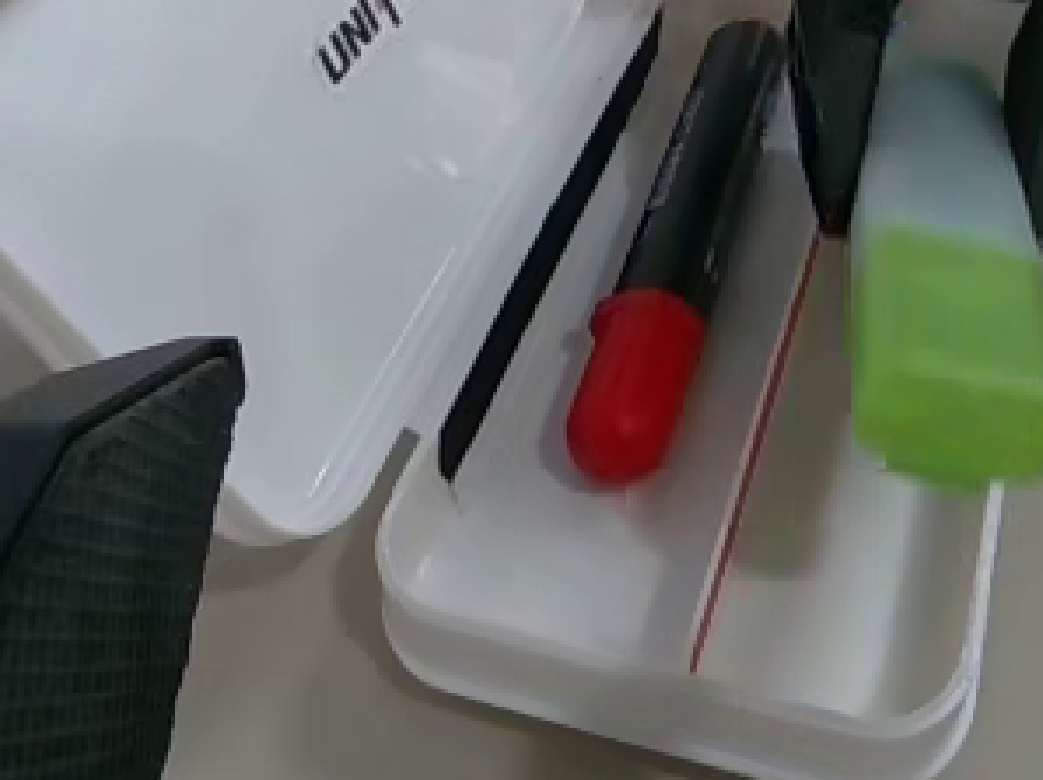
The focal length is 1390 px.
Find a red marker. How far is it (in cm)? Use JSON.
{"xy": [645, 355], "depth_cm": 23.2}
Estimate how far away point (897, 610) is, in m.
0.212
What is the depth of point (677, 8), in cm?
32.0
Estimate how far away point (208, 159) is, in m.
0.208
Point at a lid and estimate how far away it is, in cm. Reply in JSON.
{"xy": [271, 89], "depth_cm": 22.2}
